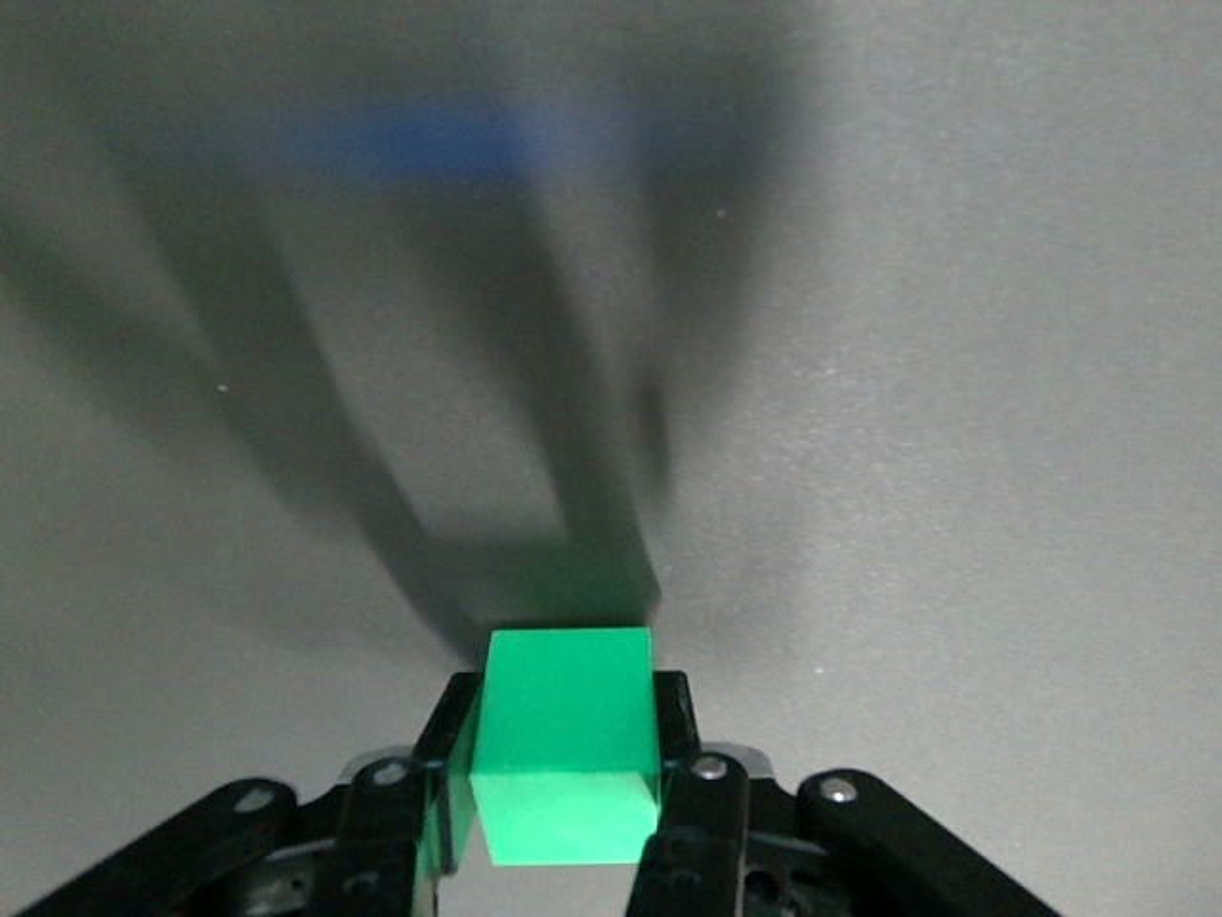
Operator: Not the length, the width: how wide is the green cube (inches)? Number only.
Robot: 1.3
